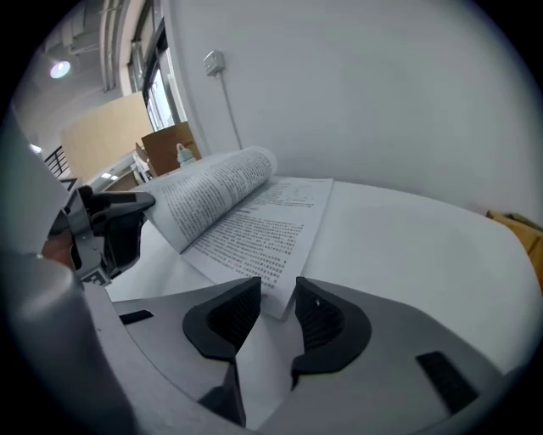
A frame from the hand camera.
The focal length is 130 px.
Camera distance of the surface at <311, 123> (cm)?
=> 32
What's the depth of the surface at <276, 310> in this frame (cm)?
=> 10
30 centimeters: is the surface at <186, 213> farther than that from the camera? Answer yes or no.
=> no
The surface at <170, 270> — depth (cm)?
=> 15
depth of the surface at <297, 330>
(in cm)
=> 8
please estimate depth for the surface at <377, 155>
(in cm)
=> 28
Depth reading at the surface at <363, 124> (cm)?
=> 25
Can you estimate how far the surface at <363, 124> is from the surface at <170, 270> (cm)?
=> 51
